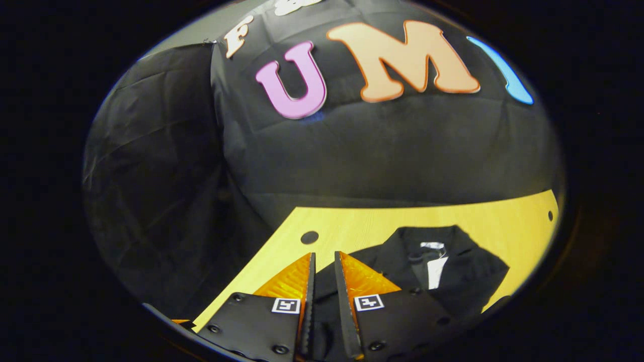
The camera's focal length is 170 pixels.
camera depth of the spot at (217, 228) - 692 millimeters
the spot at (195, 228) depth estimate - 590 millimeters
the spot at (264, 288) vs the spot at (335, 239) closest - the spot at (264, 288)
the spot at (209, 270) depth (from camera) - 564 millimeters
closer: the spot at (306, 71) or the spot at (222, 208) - the spot at (306, 71)
